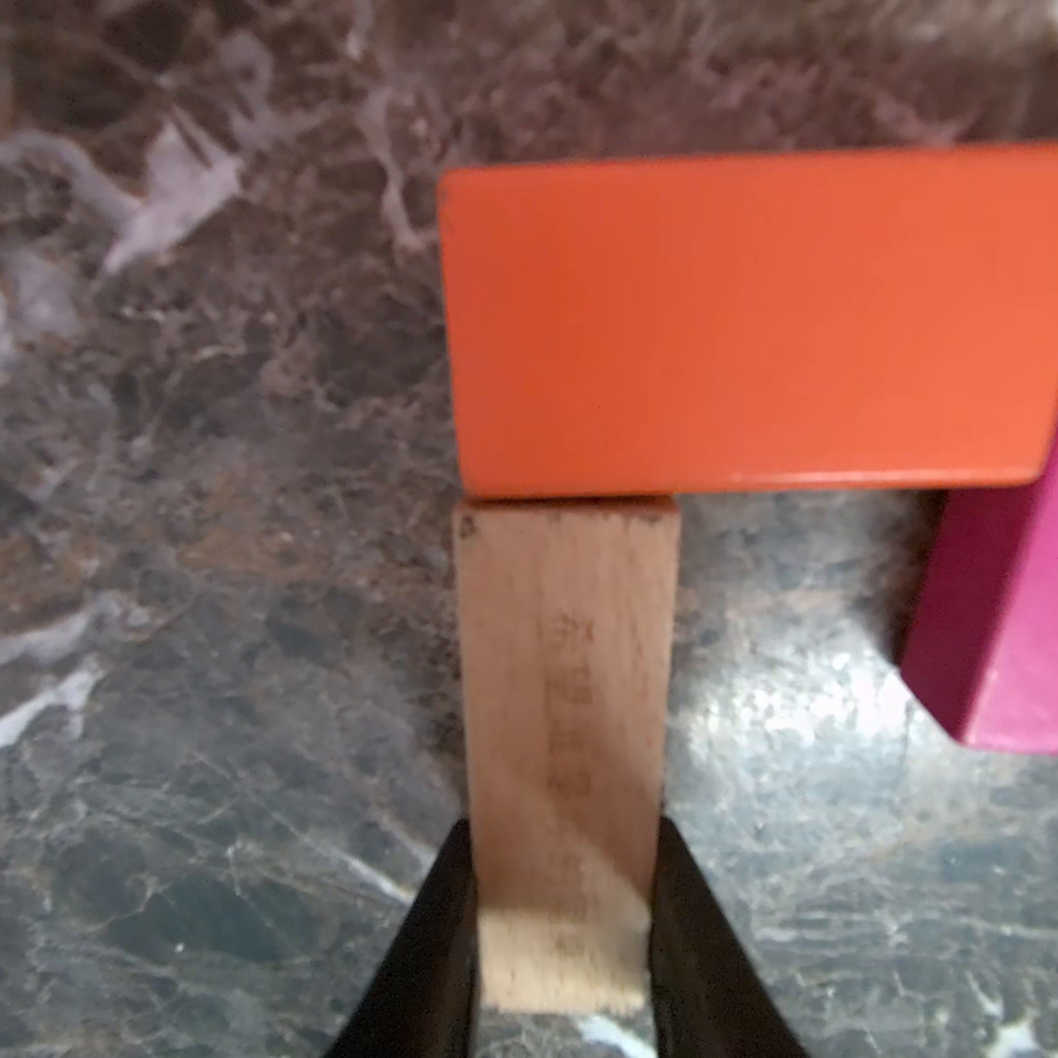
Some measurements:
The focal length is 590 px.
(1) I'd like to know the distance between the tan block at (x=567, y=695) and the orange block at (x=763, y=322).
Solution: 4 cm
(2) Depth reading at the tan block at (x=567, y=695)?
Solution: 7 cm
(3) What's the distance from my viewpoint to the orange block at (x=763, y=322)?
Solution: 6 cm
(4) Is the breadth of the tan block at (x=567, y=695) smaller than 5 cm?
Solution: Yes
